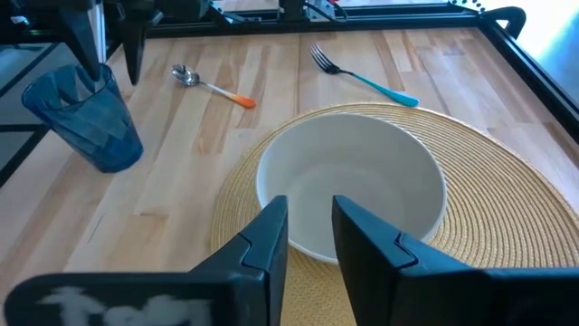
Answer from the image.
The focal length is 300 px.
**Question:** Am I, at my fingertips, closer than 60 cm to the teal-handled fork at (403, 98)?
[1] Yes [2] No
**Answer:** 1

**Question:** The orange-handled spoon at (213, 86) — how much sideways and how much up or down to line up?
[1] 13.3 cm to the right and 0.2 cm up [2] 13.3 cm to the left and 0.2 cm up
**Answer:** 2

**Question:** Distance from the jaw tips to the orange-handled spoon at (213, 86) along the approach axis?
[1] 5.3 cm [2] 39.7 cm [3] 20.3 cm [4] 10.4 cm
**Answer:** 2

